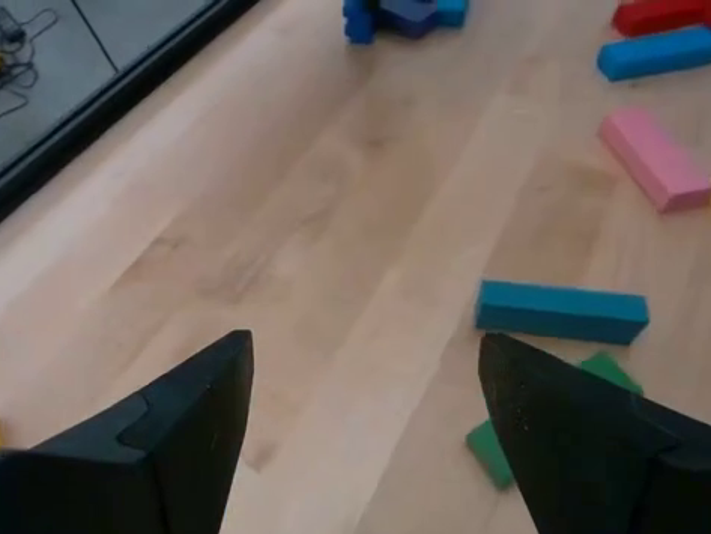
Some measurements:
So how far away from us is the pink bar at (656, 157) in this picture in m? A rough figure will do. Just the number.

0.28

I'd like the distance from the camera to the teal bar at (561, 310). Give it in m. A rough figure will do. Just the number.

0.22

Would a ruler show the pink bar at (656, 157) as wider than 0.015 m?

yep

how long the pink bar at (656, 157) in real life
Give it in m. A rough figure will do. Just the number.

0.08

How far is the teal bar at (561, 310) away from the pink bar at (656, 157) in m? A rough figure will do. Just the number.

0.13

